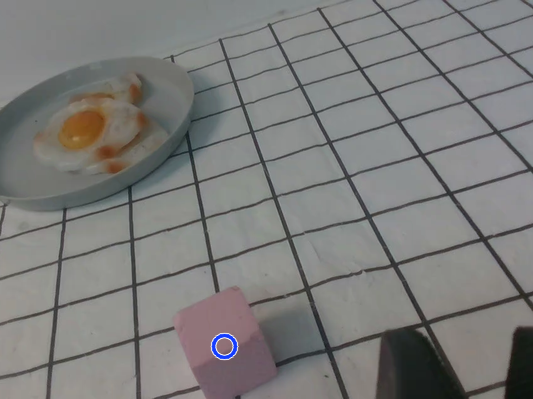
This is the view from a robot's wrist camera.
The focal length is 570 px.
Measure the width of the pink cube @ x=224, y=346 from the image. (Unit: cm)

Roughly 3.5 cm.

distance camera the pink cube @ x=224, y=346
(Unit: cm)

Roughly 24.5 cm.

